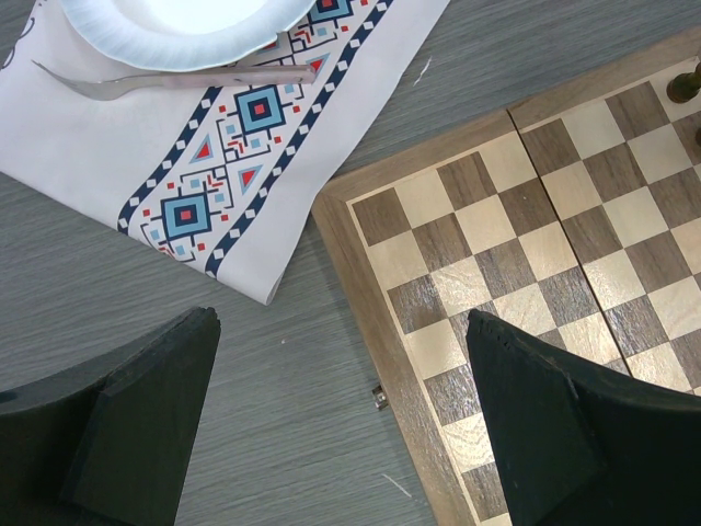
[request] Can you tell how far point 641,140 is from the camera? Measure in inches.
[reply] 10.5in
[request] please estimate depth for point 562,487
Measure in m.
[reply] 0.085m
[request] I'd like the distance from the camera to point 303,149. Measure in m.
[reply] 0.310m
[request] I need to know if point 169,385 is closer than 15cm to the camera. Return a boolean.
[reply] True
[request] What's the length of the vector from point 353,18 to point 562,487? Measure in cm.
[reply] 32.7cm
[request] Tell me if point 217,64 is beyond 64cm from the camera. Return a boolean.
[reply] False
